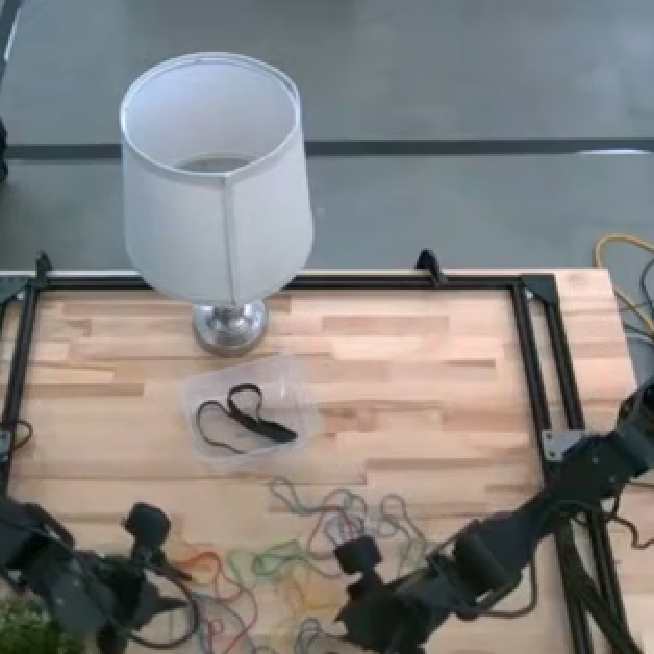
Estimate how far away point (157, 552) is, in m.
0.83
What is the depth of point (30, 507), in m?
0.75
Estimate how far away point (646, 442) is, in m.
0.64
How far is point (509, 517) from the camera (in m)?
0.69
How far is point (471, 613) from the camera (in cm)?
69.6
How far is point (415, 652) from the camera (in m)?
0.80
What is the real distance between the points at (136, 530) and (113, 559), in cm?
4.4
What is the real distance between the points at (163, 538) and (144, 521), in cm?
3.1
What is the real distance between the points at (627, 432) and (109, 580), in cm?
58.3
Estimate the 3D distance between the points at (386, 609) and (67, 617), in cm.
33.3
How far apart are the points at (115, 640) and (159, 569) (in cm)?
9.7
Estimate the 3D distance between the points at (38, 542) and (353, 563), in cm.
37.4
